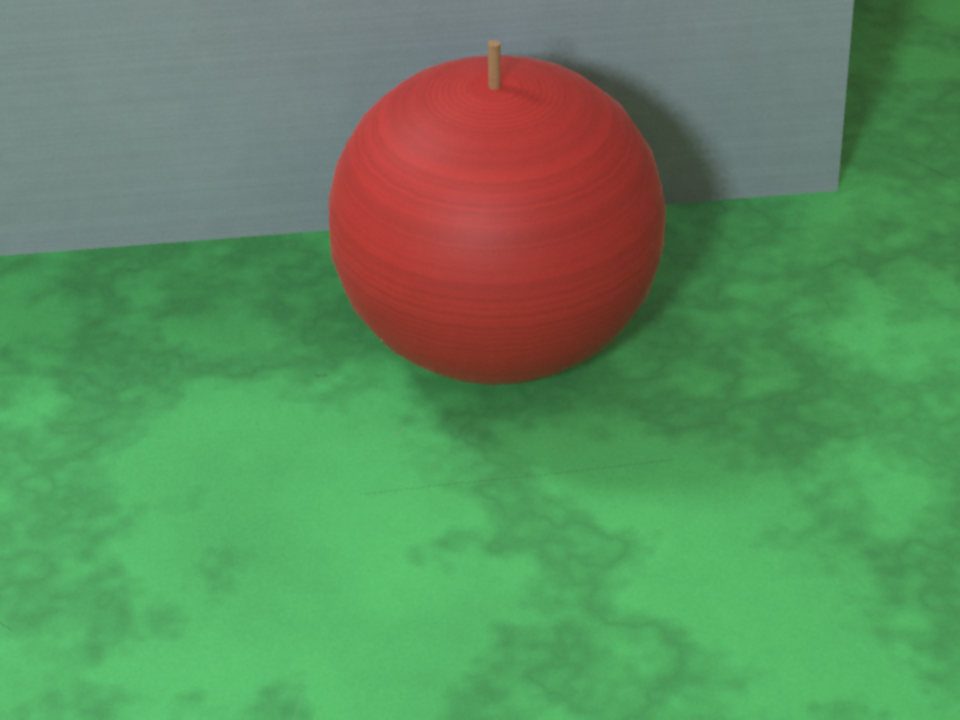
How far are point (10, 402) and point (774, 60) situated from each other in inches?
7.42

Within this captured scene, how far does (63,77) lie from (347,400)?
0.10 m

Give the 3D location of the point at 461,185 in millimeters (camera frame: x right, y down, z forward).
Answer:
(-4, -35, 500)

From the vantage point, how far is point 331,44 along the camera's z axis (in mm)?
559

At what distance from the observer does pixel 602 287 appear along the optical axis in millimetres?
510

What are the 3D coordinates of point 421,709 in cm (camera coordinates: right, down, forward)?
(-1.1, 6.5, 46.6)

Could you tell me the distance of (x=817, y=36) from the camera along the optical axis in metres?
0.57

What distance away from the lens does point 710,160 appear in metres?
0.59

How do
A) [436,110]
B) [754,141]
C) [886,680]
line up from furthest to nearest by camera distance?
[754,141] > [436,110] > [886,680]

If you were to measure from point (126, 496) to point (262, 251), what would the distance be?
0.09 m

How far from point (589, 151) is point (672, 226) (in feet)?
0.28

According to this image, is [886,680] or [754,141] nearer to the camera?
[886,680]

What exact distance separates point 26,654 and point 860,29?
0.969 ft

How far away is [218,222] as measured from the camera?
585 millimetres

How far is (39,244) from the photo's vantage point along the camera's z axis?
1.912ft

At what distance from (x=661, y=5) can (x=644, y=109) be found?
27 millimetres

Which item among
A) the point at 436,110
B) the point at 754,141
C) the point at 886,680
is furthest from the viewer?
the point at 754,141

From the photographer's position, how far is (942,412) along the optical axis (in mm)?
532

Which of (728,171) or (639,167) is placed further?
(728,171)

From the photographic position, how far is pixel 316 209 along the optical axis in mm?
586

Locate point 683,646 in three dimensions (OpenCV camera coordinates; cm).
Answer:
(3.9, 5.4, 47.8)

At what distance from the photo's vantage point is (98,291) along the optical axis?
0.57m

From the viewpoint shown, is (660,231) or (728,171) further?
(728,171)
